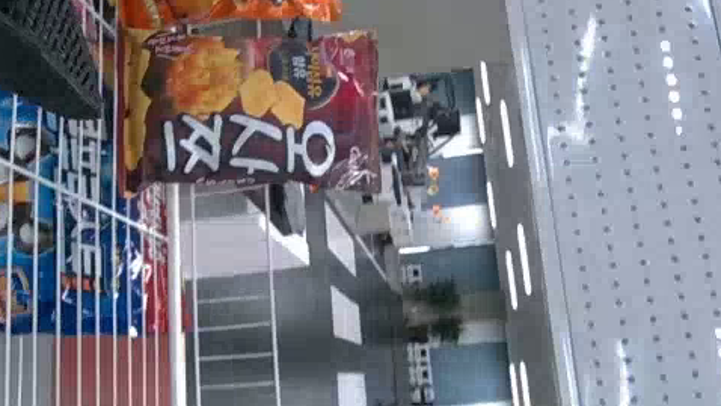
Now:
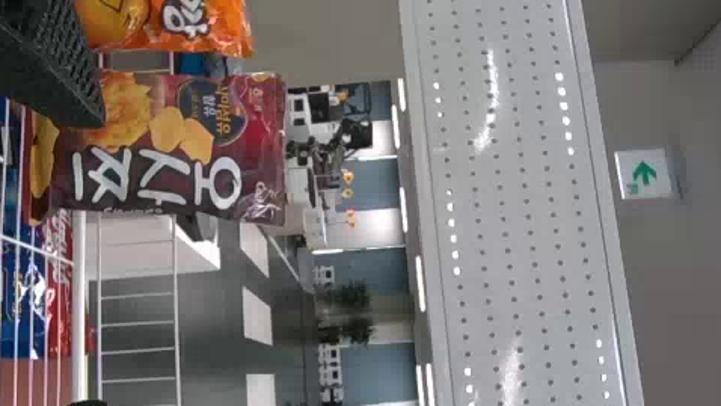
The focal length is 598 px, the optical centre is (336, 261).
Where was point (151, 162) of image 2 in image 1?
[242, 128]
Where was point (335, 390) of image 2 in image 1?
[426, 389]
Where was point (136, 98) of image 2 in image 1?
[226, 63]
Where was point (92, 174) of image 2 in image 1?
[184, 143]
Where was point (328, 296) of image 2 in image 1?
[415, 295]
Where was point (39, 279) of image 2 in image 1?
[136, 256]
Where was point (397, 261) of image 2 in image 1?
[485, 259]
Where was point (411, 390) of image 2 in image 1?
[504, 390]
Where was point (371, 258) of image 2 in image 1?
[459, 256]
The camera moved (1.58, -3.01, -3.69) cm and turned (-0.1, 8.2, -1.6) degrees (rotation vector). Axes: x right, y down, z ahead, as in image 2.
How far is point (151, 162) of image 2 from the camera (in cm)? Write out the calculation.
Same point in image 1: (242, 128)
Lens distortion: small
Corrected for the turn = (242, 128) rotated by (0.1, -8.2, 1.6) degrees = (156, 119)
Shift in y = 119 - 162 = -43 px
Pixels from centre = 119 - 261 = -142 px
Depth = (focal length * move down - pixels from centre * move ahead) / shift = (598 * (-3.01) - (-142) * (-3.69)) / (-43) = (-1799.98 - 523.98) / (-43) = -2323.96 / (-43) = 54.0 cm
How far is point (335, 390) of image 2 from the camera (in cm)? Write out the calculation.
Same point in image 1: (426, 389)
Lens distortion: small
Corrected for the turn = (426, 389) rotated by (0.1, -8.2, 1.6) degrees = (336, 388)
Shift in y = 388 - 390 = -2 px, too small to triangulate
Depth ≈ 776.3 cm
